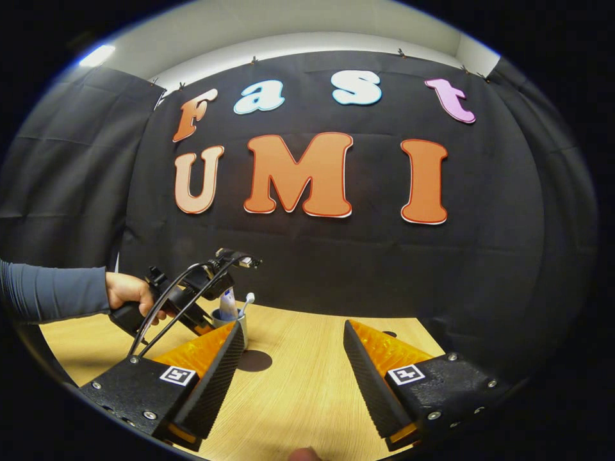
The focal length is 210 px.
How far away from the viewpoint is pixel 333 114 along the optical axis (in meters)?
0.562

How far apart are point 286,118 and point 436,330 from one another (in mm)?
982

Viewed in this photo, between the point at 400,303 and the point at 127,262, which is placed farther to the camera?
the point at 127,262

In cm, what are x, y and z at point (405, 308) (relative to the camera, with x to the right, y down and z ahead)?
(31.8, 27.5, 55.4)

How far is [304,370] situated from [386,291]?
363mm

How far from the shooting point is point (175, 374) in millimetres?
55

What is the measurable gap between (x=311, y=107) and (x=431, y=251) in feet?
2.114

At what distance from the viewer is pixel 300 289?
63.2 centimetres

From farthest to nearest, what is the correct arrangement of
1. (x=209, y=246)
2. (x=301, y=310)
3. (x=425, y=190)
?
1. (x=209, y=246)
2. (x=301, y=310)
3. (x=425, y=190)

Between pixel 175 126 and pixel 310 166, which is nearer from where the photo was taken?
pixel 310 166

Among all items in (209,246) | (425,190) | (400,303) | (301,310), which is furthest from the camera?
(209,246)

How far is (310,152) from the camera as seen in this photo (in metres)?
0.584

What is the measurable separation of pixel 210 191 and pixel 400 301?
78.1 centimetres

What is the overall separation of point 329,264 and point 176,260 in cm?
65.0

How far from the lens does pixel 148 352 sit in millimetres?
259

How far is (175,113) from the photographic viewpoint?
74.3 cm

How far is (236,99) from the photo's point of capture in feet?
2.180

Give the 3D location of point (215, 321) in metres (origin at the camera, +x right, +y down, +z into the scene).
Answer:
(-0.186, 0.211, 0.351)

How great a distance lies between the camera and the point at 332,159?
56.8 cm

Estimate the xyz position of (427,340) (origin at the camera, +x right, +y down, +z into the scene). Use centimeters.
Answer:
(33.4, 32.9, 40.4)

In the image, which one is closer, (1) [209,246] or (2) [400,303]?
(2) [400,303]

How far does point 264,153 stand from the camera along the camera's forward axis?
2.046 ft

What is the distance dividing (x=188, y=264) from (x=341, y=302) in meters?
0.619
